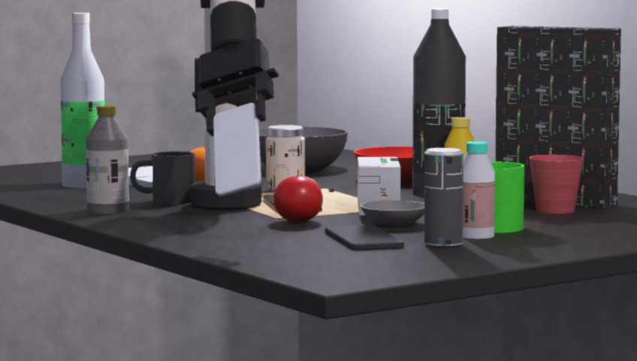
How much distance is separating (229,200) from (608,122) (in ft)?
2.009

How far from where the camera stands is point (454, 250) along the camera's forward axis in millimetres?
2308

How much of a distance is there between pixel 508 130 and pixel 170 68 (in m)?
2.348

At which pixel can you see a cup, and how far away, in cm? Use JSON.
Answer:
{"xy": [556, 182], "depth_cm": 262.0}

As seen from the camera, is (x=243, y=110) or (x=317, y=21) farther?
(x=317, y=21)

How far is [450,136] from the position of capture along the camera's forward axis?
2.734 metres

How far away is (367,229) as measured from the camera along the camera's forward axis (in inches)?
96.10

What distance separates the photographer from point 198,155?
2869 mm

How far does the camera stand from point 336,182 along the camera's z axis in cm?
299.9

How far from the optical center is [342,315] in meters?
2.021

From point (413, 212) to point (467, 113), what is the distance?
0.717m

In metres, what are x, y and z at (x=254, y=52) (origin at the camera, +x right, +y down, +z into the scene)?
(-0.093, -0.185, 2.433)

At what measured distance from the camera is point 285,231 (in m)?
2.473

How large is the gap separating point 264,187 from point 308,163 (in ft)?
0.570

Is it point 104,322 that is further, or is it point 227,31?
point 104,322

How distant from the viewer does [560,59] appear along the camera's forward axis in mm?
2690

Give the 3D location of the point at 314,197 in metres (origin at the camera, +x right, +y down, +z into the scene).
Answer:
(-0.006, 0.025, 2.529)

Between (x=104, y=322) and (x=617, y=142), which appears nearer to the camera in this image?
(x=617, y=142)
